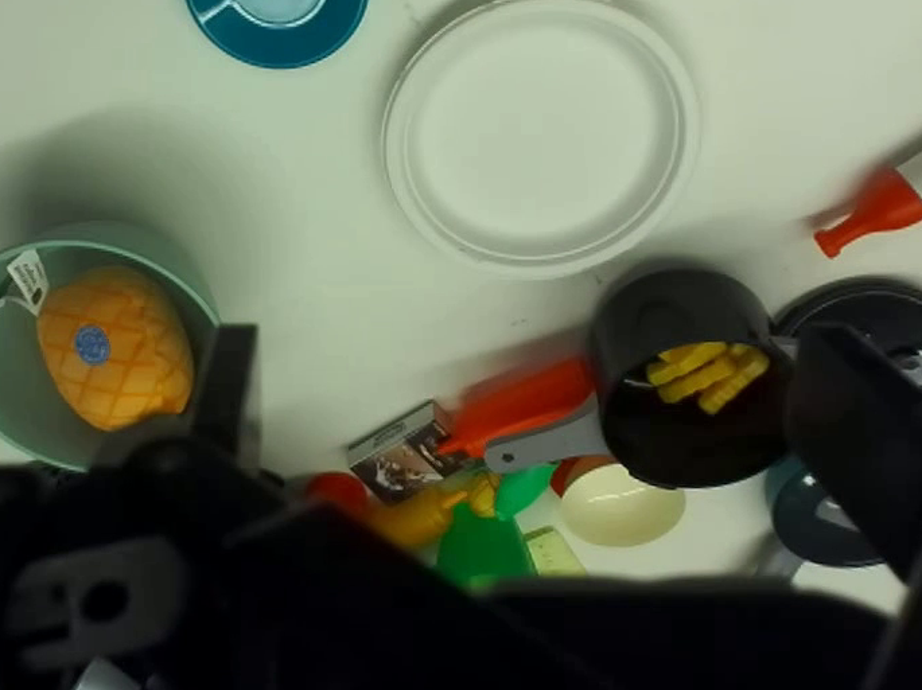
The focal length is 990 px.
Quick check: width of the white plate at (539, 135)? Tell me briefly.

From the image, the width of the white plate at (539, 135) is estimated at 174 millimeters.

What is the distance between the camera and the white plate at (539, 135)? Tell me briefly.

Seen from the camera, the white plate at (539, 135) lies at a depth of 564 millimeters.

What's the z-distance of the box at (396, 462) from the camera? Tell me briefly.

The camera sees the box at (396, 462) at a depth of 677 millimeters.

